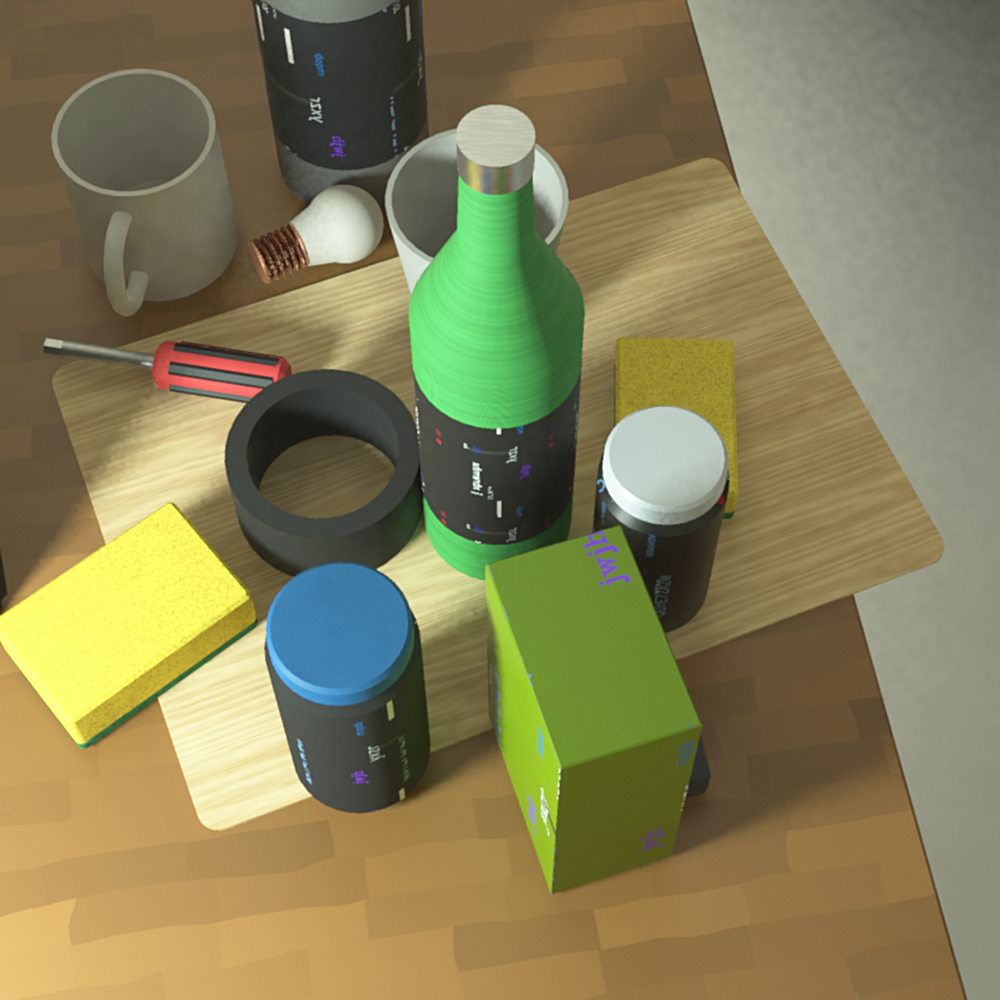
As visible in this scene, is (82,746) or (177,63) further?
(177,63)

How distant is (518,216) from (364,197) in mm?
307

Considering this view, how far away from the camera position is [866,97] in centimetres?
195.8

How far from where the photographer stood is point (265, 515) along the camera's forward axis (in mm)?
920

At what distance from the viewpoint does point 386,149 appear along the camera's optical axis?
3.382ft

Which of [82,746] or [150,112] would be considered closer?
[82,746]

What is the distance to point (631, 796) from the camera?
79.1 cm

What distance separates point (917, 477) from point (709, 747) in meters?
0.882

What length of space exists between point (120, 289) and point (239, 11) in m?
0.258

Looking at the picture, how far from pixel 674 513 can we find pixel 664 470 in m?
0.021

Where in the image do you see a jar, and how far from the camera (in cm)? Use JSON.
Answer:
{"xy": [349, 685], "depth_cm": 77.3}

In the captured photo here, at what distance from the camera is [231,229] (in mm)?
1045

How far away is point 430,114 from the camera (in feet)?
3.634

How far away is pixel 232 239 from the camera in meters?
1.051

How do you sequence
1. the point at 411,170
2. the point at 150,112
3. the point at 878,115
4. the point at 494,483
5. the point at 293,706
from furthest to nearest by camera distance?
the point at 878,115
the point at 150,112
the point at 411,170
the point at 494,483
the point at 293,706

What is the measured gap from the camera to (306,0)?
3.033 feet

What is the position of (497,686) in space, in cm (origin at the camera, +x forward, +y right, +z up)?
(85.4, -0.1, -8.5)

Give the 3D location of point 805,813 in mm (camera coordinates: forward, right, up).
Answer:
(898, 146, -150)
